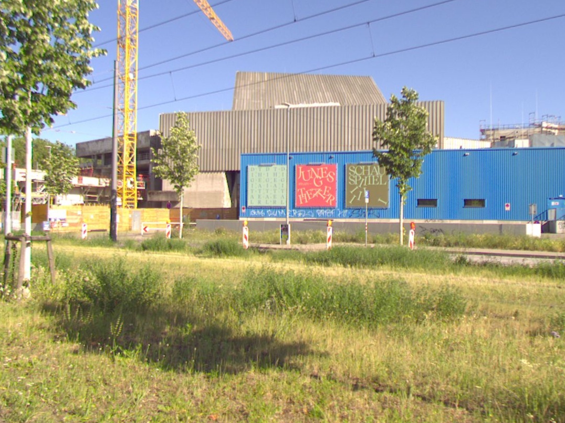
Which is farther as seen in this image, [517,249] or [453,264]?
[517,249]

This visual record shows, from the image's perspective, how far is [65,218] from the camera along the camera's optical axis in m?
54.4

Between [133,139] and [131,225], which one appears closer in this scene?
[131,225]

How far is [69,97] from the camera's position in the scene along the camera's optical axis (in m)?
9.26

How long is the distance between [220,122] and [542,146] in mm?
44710

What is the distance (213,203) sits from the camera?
78600mm

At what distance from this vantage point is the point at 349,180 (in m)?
52.8

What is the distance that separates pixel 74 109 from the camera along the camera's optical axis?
9.09 m

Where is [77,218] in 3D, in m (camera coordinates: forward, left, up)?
(55.21, 21.33, -0.72)

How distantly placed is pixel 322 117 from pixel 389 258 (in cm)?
6082

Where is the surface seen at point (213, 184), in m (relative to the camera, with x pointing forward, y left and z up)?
(78.71, 10.27, 3.99)

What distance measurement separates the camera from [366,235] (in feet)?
111

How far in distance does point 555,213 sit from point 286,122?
133 feet

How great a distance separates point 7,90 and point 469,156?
46.7 m

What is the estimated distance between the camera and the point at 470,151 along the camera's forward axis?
1952 inches

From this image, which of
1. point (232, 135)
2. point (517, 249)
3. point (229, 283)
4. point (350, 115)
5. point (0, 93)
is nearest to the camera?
point (0, 93)

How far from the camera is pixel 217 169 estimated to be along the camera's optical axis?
7832cm

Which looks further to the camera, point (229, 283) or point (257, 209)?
point (257, 209)

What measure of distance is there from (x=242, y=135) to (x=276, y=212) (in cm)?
2545

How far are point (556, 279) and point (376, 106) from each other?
62101mm

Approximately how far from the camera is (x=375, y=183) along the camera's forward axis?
52078 mm

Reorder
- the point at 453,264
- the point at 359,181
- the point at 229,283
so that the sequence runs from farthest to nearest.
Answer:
the point at 359,181, the point at 453,264, the point at 229,283

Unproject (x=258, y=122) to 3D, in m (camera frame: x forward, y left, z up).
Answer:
(76.68, 3.47, 12.68)
